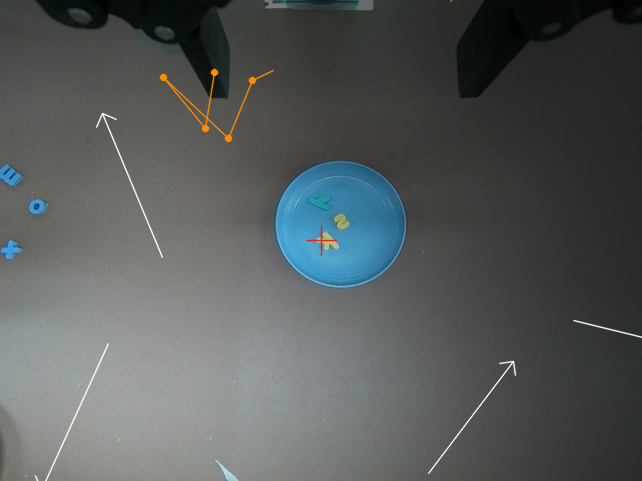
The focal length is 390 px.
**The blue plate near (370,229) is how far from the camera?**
Approximately 60.6 centimetres.

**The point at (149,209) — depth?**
Estimated at 63.0 centimetres.

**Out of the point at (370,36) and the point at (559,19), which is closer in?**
The point at (559,19), by the look of it.

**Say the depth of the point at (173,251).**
The camera is 61.6 centimetres from the point at (173,251).

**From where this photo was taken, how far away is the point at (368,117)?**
Around 65.1 centimetres.

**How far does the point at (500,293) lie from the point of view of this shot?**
59.0 centimetres or so.

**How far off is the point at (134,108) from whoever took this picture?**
About 66.6 centimetres from the camera.

